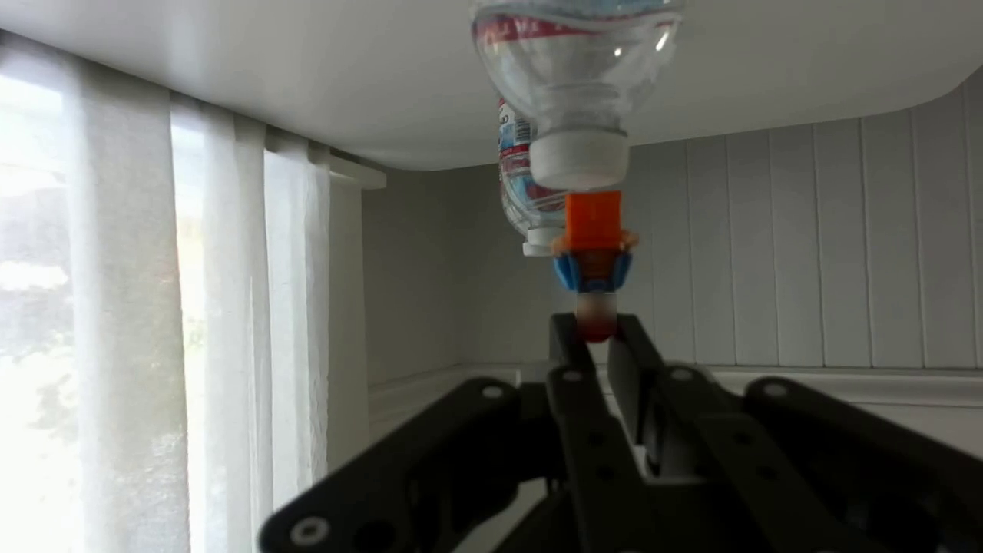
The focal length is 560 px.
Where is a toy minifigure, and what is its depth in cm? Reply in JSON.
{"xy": [592, 248], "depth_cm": 15.6}
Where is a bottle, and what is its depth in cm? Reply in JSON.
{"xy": [574, 52], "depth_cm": 15.0}
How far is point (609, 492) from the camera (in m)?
0.082
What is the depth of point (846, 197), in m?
1.042
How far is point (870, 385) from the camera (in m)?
1.047
